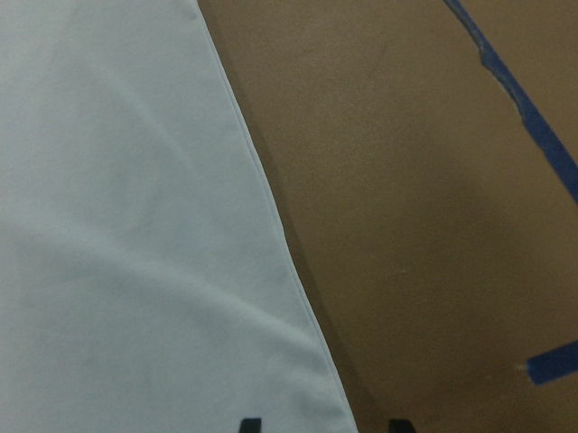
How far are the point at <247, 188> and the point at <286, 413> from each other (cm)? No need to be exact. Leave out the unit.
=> 11
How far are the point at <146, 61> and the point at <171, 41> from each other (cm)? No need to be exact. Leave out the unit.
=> 2
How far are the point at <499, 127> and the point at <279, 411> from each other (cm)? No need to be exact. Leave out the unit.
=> 17
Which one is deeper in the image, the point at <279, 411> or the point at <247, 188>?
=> point at <247, 188>
